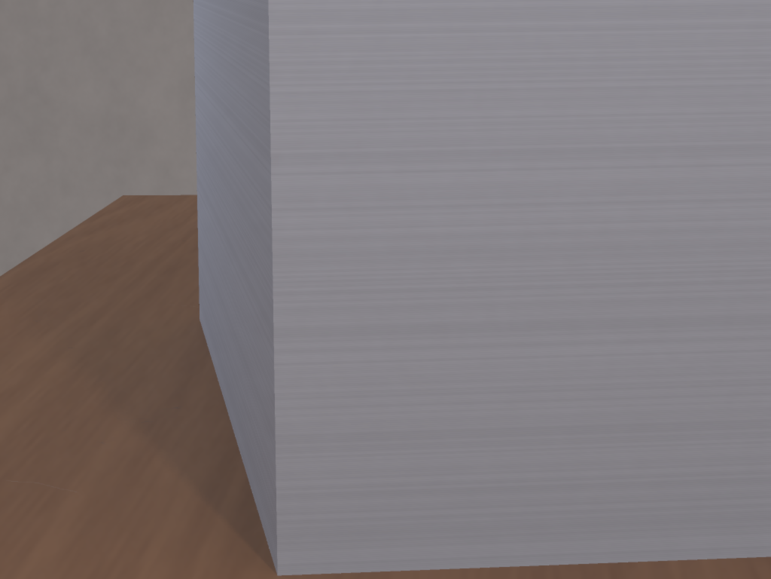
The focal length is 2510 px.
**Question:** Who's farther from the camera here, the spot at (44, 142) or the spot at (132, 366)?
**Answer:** the spot at (44, 142)

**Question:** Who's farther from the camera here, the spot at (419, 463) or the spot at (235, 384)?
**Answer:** the spot at (235, 384)

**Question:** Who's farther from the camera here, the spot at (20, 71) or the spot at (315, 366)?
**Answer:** the spot at (20, 71)

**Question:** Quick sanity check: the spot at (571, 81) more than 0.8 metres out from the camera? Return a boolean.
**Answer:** false

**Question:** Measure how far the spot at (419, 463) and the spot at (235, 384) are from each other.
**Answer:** 0.12 metres

